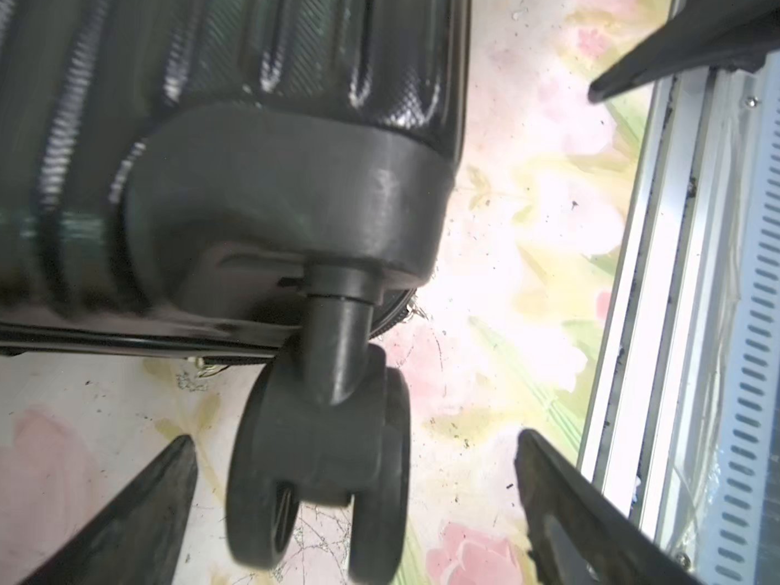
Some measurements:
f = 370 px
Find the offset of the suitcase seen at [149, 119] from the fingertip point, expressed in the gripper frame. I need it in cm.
4.5 cm to the left, 7.5 cm up and 1.9 cm forward
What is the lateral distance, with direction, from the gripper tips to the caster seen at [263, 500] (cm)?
2.0 cm to the left
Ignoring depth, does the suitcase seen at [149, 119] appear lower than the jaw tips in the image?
no
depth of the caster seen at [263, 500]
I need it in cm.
7.5 cm
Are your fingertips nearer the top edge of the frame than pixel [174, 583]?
yes
